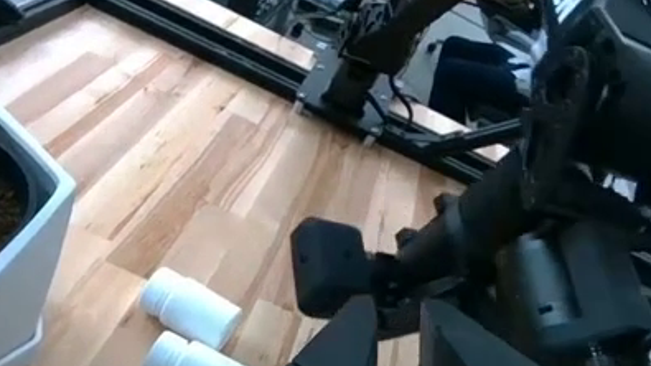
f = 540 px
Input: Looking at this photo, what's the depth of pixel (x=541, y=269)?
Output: Somewhere near 9.2 inches.
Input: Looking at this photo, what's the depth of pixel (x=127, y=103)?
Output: Somewhere near 24.2 inches.
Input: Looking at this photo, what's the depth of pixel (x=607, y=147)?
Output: Somewhere near 9.0 inches.
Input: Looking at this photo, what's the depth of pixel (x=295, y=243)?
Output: Somewhere near 12.8 inches.
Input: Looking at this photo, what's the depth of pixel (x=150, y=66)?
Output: Somewhere near 27.2 inches.
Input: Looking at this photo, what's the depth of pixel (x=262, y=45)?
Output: Somewhere near 32.6 inches.
